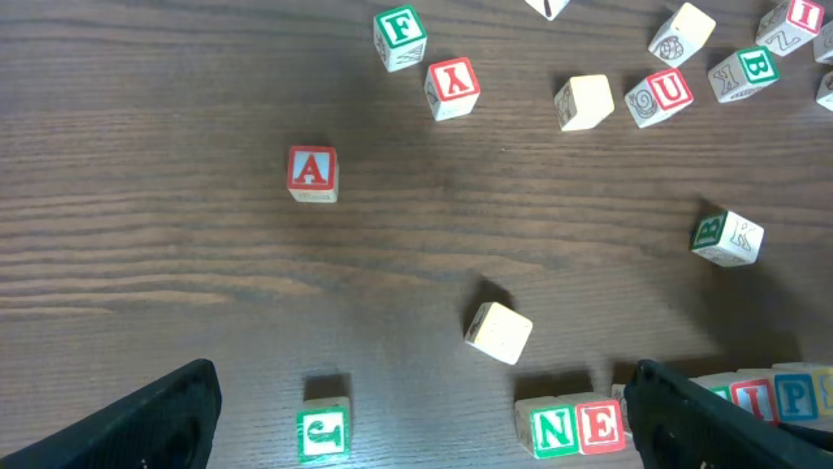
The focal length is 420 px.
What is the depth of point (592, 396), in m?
0.29
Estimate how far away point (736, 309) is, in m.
0.32
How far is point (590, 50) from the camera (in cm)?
35.3
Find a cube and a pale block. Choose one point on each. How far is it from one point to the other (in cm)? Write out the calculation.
Cube: at (681, 38), depth ≈ 33.4 cm
Pale block: at (586, 106), depth ≈ 30.8 cm
Gap across the image ≈ 10.7 cm
Depth gap = 33.4 − 30.8 = 2.6 cm
Distance = √(gap across the image² + depth gap²) = √(10.7² + 2.6²) = 11.0 cm
